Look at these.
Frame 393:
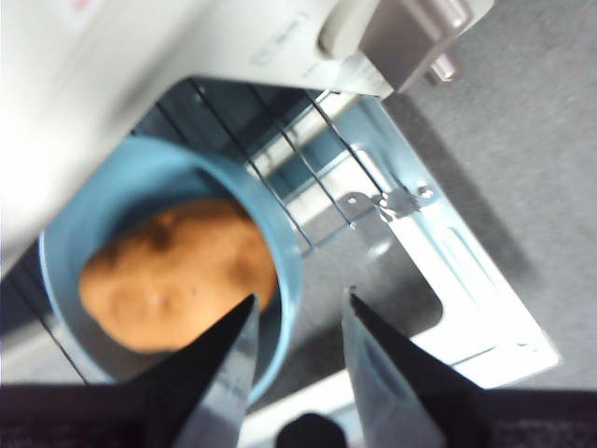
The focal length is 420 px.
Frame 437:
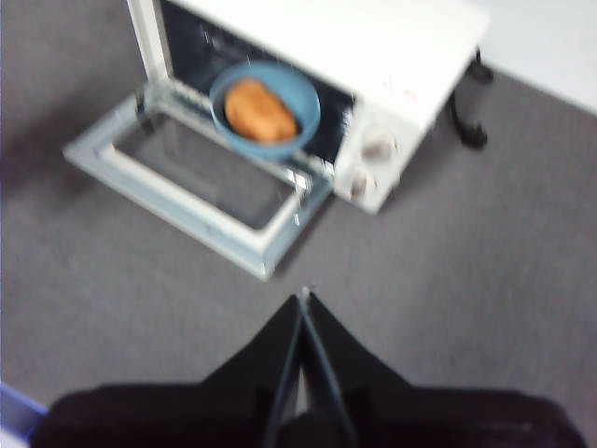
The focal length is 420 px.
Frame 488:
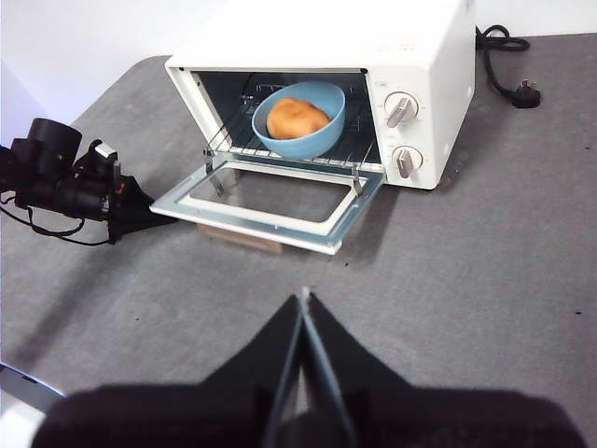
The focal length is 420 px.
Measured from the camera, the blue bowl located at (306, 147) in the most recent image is 50.5cm away.
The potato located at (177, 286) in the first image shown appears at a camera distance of 16.3cm.
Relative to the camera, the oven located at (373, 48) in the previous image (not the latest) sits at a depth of 42.4cm.
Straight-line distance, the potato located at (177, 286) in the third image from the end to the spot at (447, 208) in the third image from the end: 13.8cm.
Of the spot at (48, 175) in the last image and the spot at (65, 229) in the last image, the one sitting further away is the spot at (65, 229) in the last image.
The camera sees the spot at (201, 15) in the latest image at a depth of 96.5cm.
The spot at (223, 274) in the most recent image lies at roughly 57.0cm from the camera.
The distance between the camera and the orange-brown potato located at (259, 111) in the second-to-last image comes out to 45.0cm.
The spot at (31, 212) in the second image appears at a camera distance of 51.2cm.
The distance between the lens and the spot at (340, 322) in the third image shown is 48.1cm.
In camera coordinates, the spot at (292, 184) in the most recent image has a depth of 65.3cm.
